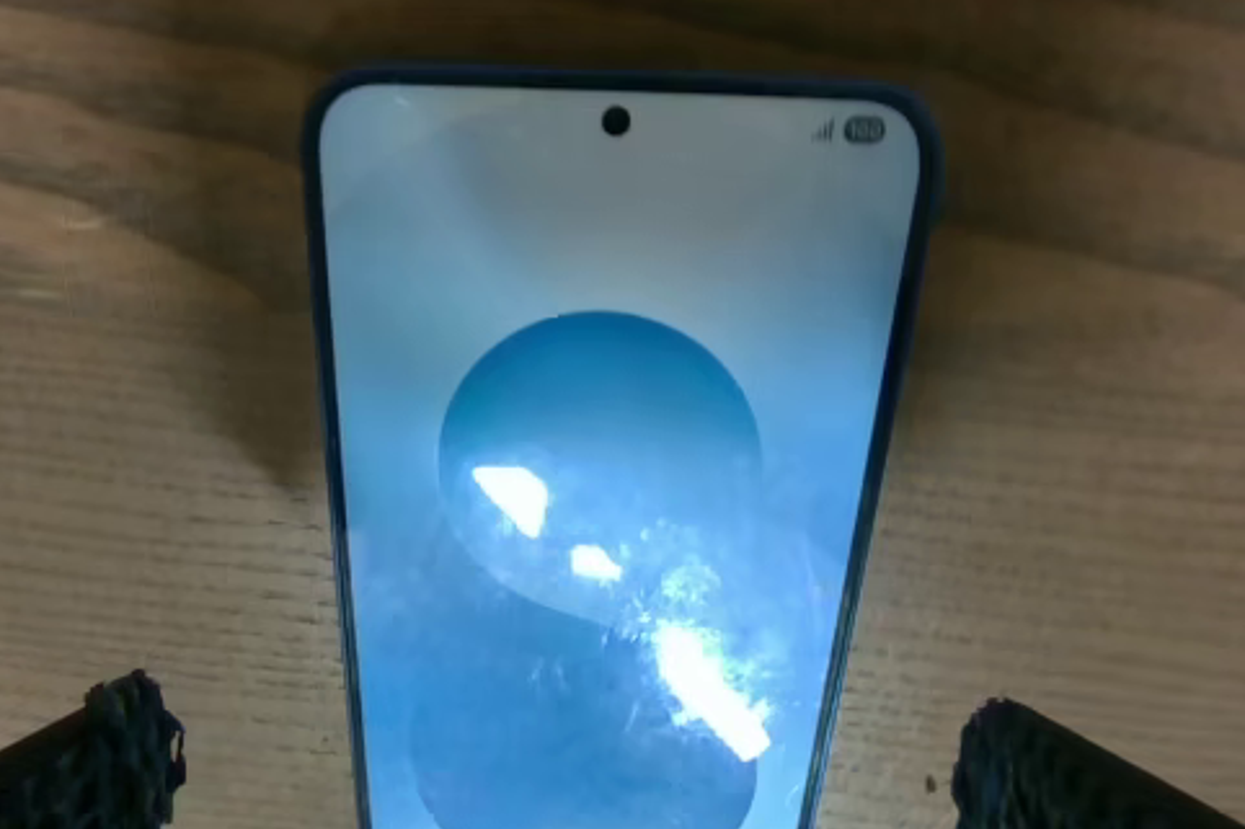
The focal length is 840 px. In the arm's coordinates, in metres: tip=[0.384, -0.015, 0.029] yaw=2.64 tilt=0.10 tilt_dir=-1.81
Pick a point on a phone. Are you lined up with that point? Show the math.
Phone: pixel (618, 246)
Going straight down, the gripper lands at: (563, 613)
Offset right in the picture ≈ 0.007 m
Offset up in the picture ≈ 0.053 m
Picture right, in the arm's axes = (cos(yaw), sin(yaw)) = (cos(2.64), sin(2.64)) = (-0.877, 0.481)
Picture up, in the arm's axes = (-sin(yaw), cos(yaw)) = (-0.481, -0.877)
Move = offset right × picture right + offset up × picture up = 0.007 × (-0.877, 0.481) + 0.053 × (-0.481, -0.877) = (-0.032, -0.043) m
Goal = tip + move = (0.384, -0.015) + (-0.032, -0.043) = (0.352, -0.058) m
Distance to move = √((-0.032)² + (-0.043)²) = 0.054 m
Lined up (within 0.02 m)? 0.054 ≥ 0.02, so no
